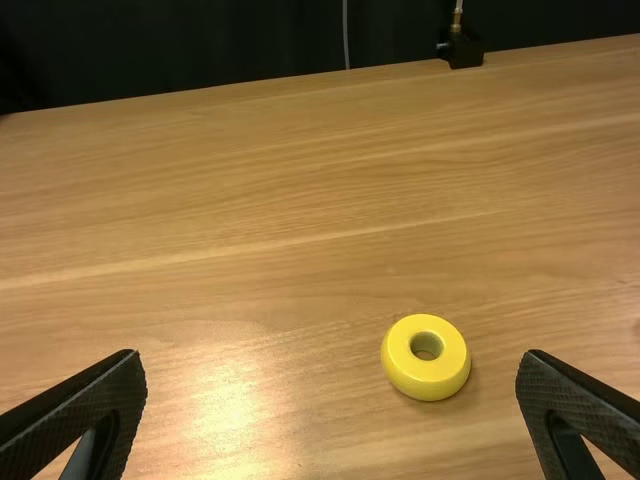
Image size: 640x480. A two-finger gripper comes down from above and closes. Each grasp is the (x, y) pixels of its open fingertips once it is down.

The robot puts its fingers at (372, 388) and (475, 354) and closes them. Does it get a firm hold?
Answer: Yes

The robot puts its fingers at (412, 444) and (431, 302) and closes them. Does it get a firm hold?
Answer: Yes

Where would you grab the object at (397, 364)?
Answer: [[363, 349], [487, 381]]

